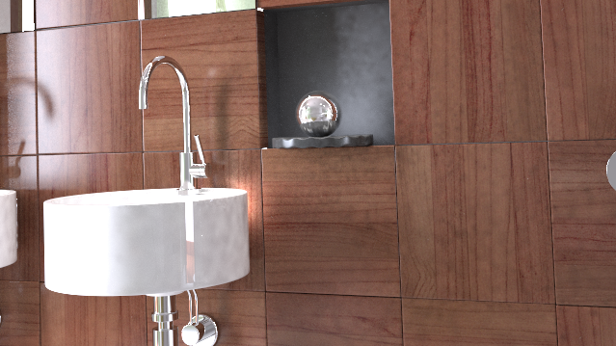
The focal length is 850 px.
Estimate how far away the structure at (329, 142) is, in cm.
187.2
